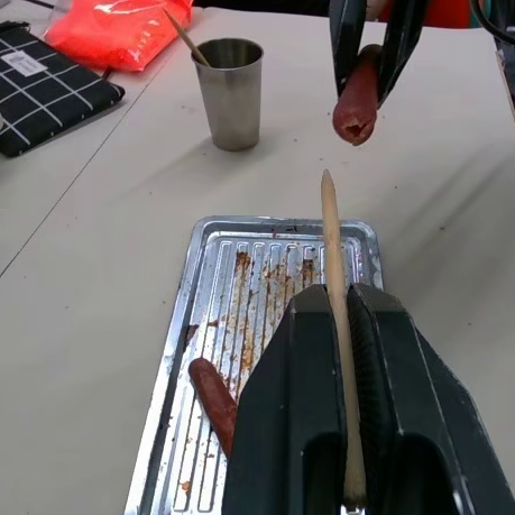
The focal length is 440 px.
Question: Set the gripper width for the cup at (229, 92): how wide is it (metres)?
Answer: Something like 0.050 m.

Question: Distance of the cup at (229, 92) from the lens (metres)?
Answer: 0.370 m or so.

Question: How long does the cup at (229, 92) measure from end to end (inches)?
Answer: 3.8 in, roughly.

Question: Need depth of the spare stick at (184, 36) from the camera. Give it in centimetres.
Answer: About 37.4 cm.

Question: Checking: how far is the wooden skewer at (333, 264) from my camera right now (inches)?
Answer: It's about 4.1 in away.

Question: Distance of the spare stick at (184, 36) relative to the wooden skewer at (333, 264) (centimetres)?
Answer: Estimated: 35.2 cm.

